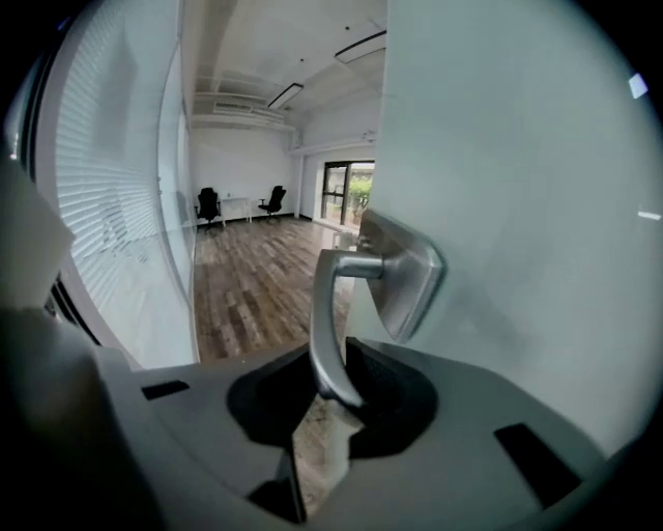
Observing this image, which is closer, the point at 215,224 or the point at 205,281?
the point at 205,281

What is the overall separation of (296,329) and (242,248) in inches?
85.21

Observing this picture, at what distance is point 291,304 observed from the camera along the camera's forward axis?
5.338ft

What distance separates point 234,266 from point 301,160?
4.032m

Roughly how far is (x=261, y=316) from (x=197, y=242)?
2.831 m

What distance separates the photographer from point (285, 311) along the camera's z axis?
59.67 inches

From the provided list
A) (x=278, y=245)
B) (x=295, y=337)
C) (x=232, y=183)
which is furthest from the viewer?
(x=232, y=183)

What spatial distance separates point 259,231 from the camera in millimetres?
3665

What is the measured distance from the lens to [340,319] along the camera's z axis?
59.33 inches

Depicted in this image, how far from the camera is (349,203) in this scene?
13.266 ft

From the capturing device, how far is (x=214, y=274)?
6.294 feet

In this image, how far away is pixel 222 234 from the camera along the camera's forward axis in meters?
3.272

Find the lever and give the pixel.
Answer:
(326,332)

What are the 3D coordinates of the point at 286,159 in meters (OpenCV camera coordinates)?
(-1.507, -3.390, 4.474)

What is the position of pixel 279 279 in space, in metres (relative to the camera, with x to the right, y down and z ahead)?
(-0.705, 0.222, 2.001)

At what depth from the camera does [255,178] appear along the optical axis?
4.151 metres

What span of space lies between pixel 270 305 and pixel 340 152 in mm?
3832

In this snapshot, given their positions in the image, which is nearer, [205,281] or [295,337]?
[295,337]
